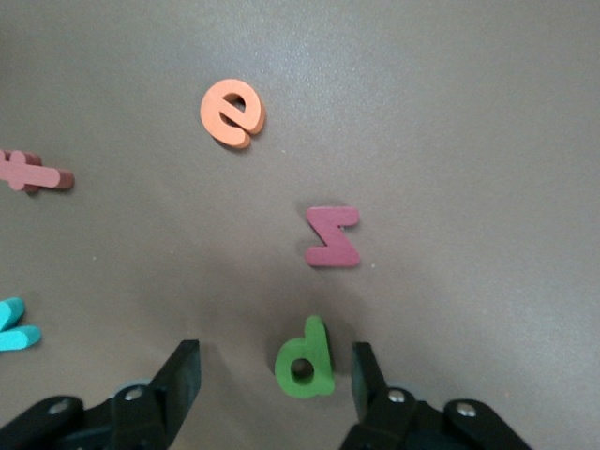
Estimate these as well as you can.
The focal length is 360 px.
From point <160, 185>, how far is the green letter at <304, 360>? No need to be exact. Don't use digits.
Four inches
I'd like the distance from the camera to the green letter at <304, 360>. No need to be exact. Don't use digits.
Six inches
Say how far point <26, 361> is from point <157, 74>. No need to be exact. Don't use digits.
Six inches
